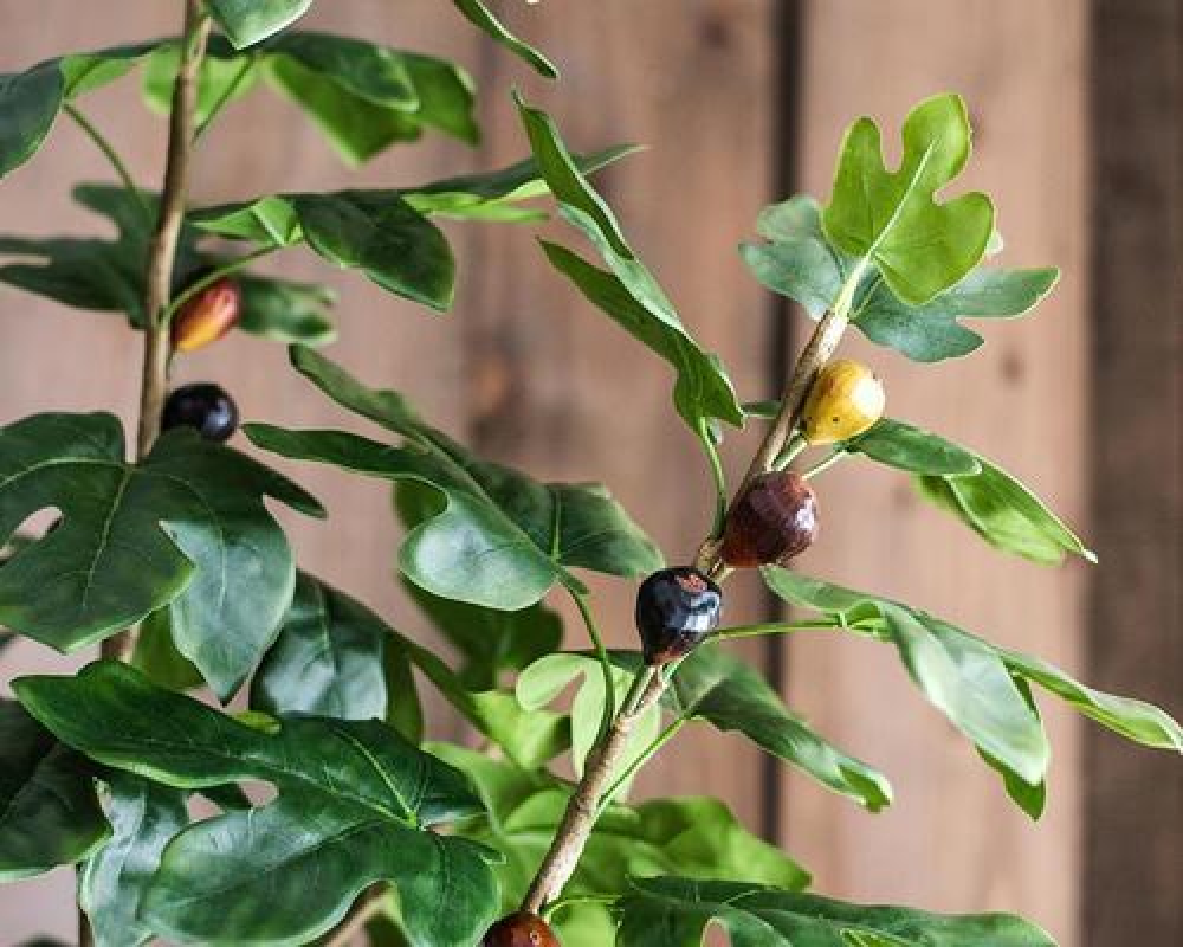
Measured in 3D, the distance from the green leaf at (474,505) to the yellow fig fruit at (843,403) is 131mm.
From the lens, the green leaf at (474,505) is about 1061mm away.
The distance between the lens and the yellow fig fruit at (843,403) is 1053mm.
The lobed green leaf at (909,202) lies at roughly 1048mm from the camera.
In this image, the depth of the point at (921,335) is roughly 1104mm.
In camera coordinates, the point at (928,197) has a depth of 1047mm.
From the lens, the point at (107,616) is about 1010mm away.
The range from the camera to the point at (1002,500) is 1119mm.
